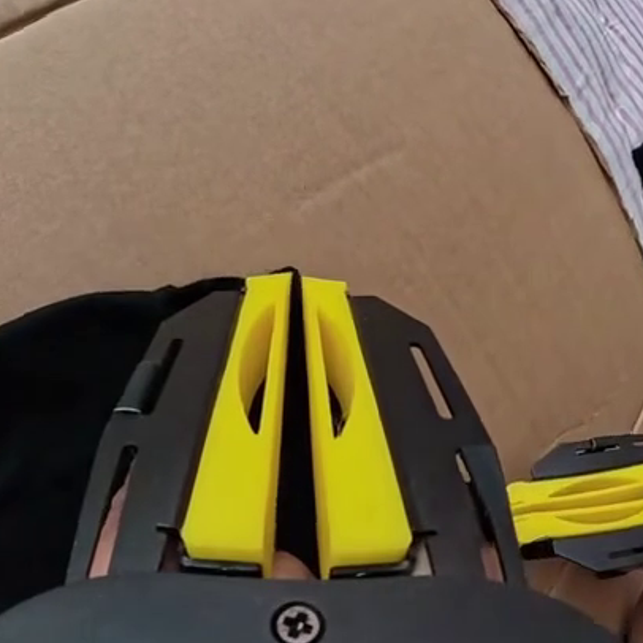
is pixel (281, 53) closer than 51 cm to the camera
Yes.
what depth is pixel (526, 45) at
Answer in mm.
442
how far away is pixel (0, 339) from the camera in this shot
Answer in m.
0.192
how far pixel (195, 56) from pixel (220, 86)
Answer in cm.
2.9
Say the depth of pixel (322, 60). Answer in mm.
310
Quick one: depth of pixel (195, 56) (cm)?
26.4
